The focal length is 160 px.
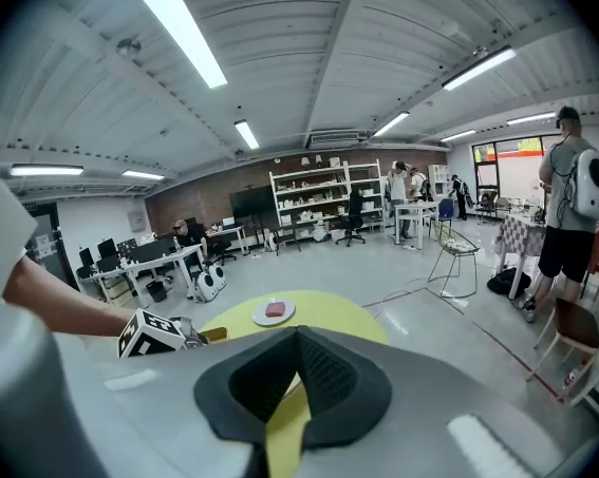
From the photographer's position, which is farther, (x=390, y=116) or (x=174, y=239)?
(x=390, y=116)

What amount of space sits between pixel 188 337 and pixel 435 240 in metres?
3.93

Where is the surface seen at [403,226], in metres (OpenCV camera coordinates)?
(2.221, -0.297, 3.091)

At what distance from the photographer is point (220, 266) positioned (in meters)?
3.52

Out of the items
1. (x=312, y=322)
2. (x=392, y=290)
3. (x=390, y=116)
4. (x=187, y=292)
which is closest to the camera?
(x=312, y=322)

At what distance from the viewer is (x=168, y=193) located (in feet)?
13.69

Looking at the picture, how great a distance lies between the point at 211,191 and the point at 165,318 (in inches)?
145.32

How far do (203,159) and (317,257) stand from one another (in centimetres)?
398.9

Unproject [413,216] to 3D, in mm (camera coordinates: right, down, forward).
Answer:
(2042, -424, 2514)

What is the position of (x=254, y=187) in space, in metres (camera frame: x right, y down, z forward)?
(-1.286, -1.484, 4.367)

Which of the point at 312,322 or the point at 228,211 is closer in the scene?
the point at 312,322

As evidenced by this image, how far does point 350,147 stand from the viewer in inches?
167.82

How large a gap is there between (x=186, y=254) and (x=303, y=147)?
400.0cm

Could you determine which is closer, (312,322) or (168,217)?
(312,322)

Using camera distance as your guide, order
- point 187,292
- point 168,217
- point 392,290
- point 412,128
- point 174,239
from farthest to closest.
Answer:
point 168,217
point 412,128
point 187,292
point 174,239
point 392,290

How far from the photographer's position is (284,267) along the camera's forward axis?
2854 mm

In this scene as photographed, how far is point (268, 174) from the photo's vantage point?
4332 millimetres

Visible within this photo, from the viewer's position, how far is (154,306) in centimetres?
199.0

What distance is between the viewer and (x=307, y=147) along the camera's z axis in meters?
4.25

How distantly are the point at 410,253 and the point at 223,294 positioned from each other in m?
3.11

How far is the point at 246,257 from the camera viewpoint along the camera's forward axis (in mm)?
3831

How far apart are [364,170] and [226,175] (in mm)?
4052

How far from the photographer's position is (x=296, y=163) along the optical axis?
4317 mm
